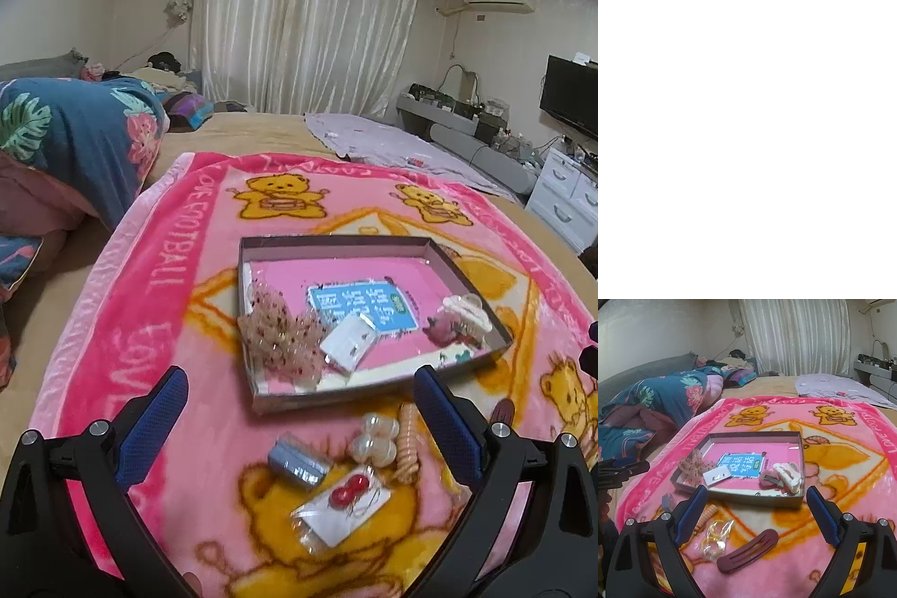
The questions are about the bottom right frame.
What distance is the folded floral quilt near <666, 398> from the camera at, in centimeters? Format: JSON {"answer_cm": 52.2}
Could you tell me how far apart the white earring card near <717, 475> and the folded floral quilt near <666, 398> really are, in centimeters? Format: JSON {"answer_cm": 45.0}
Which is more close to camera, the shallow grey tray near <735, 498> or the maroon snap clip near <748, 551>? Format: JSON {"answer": "maroon snap clip"}
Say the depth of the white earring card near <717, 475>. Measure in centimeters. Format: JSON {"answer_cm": 32.9}
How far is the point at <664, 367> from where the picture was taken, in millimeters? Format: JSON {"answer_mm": 1344}
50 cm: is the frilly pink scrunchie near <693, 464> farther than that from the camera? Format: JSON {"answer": false}
